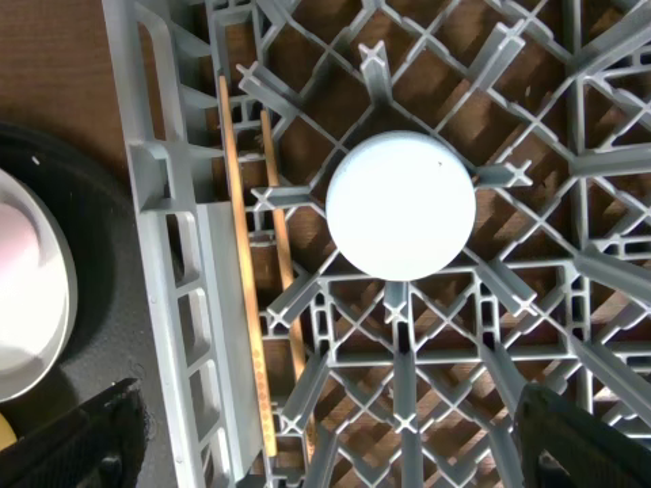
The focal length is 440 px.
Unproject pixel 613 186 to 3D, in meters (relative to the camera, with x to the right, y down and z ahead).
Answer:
(0.158, -0.032, 0.240)

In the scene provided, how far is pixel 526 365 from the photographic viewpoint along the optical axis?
0.260 meters

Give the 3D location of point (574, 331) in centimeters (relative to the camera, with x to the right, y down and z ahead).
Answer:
(14.5, 5.1, 25.5)

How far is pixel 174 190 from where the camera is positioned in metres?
0.211

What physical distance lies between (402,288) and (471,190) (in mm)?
104

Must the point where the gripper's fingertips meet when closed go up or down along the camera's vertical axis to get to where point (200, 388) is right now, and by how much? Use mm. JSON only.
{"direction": "down", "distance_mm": 41}

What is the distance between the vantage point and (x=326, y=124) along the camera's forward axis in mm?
267

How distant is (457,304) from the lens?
0.253 m

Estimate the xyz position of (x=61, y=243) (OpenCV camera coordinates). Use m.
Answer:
(-0.183, 0.000, 0.303)

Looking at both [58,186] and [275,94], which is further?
[58,186]

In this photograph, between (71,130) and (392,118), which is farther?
(71,130)

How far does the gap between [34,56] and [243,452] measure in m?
0.304

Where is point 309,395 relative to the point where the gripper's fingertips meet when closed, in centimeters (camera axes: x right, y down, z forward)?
(-0.8, 4.3, 13.2)

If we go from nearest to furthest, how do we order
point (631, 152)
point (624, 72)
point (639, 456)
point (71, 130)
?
1. point (639, 456)
2. point (631, 152)
3. point (624, 72)
4. point (71, 130)

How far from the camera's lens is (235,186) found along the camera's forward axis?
0.268m

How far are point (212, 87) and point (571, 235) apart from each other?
22.9 centimetres

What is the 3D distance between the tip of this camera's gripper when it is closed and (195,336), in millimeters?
151

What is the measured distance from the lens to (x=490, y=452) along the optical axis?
266mm

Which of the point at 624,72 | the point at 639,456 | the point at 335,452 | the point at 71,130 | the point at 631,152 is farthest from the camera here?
the point at 71,130

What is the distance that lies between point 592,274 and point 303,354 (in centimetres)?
16.8

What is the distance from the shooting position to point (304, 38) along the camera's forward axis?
261 mm

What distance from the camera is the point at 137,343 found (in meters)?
0.317

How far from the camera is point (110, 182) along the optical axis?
0.984 ft

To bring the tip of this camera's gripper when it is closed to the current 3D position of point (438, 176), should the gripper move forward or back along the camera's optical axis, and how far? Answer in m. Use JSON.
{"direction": "forward", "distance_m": 0.067}

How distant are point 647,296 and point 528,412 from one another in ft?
0.413

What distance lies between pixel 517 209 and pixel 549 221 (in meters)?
0.020

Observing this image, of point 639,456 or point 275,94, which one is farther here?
point 275,94
